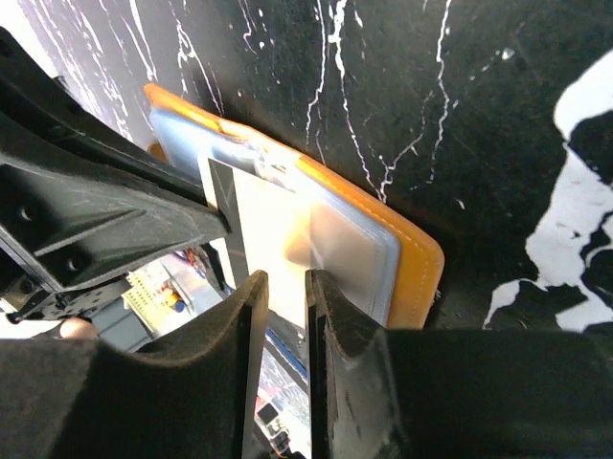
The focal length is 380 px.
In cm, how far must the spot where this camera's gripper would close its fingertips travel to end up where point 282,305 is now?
5.0

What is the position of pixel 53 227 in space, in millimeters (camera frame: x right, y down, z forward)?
(-109, -3, 160)

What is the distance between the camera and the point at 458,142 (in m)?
0.078

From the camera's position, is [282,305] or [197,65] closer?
[197,65]

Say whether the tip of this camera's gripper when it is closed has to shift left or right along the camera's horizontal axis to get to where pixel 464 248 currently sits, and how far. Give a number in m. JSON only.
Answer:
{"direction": "right", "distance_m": 0.047}

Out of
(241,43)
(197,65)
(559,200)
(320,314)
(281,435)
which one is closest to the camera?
(559,200)

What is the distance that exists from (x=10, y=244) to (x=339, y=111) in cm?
14.5

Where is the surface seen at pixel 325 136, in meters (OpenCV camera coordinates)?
(0.005, -0.029, 0.112)

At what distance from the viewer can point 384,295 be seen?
0.121 metres

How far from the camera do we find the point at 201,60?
5.80 inches

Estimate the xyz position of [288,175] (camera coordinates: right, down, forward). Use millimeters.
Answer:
(-6, -20, 128)

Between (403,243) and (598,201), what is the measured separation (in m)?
0.046

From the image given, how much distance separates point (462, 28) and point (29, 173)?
157 millimetres

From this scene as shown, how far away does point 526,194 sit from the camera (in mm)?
72

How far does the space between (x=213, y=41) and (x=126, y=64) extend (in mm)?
127

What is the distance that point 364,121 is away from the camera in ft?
0.315

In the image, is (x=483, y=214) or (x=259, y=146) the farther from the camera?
(x=259, y=146)

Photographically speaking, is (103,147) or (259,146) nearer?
(259,146)

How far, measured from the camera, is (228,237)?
0.184 m

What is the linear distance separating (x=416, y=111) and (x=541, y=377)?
0.208ft

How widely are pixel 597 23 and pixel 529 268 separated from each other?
0.157 feet

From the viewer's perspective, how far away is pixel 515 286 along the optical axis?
8.7 cm

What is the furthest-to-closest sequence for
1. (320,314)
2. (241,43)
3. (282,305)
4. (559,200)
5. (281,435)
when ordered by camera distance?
(281,435)
(282,305)
(241,43)
(320,314)
(559,200)

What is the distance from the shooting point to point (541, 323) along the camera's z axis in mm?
86

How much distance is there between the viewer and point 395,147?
92 millimetres

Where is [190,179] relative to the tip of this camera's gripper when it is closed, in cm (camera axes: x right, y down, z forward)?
(-4.4, -4.1, 1.9)

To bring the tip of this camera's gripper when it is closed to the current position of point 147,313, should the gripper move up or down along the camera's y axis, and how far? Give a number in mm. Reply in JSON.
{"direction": "down", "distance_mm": 175}
